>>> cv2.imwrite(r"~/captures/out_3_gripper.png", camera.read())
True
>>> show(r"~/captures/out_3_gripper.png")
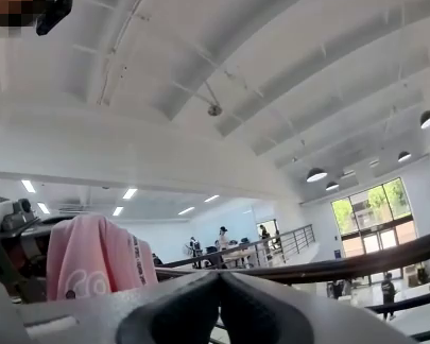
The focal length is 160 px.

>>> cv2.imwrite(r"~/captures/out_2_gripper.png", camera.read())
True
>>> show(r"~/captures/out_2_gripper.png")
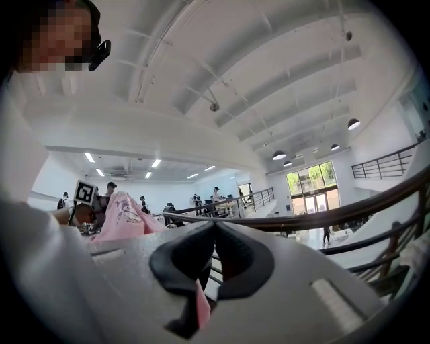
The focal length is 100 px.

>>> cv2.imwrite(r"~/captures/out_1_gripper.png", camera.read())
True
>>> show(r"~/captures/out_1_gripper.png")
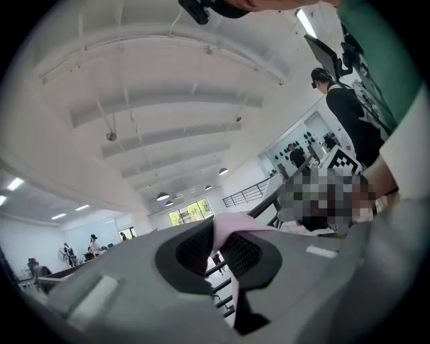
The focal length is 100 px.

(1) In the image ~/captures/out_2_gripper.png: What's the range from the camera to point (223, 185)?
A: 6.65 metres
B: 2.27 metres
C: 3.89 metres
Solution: A: 6.65 metres
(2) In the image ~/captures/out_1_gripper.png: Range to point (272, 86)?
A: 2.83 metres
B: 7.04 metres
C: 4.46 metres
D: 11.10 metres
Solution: A: 2.83 metres
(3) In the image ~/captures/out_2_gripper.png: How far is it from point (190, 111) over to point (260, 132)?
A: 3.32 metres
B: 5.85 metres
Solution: A: 3.32 metres
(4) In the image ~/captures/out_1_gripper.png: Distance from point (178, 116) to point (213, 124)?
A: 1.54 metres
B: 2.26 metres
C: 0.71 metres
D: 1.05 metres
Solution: A: 1.54 metres
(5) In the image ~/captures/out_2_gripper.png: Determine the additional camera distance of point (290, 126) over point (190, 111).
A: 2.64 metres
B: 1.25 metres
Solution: B: 1.25 metres
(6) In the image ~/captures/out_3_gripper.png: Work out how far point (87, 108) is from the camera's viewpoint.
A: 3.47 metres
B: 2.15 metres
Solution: B: 2.15 metres
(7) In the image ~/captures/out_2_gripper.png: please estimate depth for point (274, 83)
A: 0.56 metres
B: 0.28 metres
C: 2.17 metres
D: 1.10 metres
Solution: C: 2.17 metres
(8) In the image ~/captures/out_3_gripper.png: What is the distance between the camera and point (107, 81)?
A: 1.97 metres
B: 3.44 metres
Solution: A: 1.97 metres
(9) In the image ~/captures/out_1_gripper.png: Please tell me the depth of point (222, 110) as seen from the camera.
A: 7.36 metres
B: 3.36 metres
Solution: B: 3.36 metres
